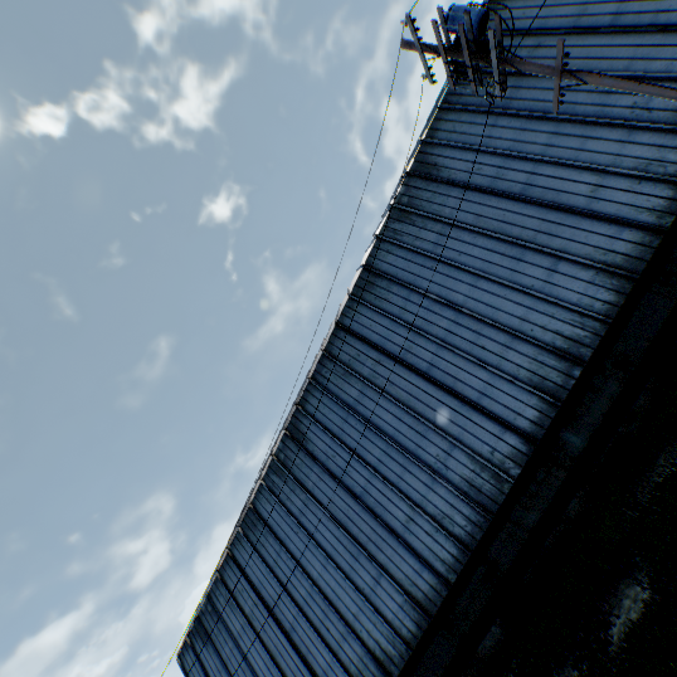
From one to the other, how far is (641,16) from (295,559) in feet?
77.5

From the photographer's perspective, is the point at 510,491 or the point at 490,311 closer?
the point at 510,491

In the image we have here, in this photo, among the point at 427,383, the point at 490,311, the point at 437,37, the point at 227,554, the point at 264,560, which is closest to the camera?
the point at 437,37

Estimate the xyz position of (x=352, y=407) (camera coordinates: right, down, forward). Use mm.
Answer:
(652, 2979, 17243)

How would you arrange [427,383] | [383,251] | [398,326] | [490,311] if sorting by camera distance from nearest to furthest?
[490,311], [427,383], [398,326], [383,251]

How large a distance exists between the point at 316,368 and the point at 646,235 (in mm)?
13028

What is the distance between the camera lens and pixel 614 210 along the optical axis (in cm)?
1256

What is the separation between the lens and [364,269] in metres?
18.1

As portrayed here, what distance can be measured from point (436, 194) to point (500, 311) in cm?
571

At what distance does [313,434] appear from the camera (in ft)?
60.0

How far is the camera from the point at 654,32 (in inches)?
503

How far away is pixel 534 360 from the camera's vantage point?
13.2 m

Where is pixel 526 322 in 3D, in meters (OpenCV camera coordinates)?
(6.36, -0.51, 13.55)

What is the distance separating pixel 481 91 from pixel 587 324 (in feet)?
33.2

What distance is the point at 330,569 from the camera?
54.3 feet

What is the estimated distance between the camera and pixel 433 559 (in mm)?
14043

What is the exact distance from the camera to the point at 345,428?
17290mm

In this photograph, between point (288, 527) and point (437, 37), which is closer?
point (437, 37)

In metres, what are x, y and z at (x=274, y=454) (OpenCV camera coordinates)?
(-3.08, 5.73, 19.55)

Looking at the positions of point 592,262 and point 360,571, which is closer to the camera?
point 592,262

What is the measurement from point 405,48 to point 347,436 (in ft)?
43.9

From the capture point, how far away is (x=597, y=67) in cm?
1362

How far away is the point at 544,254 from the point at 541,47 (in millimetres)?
7846
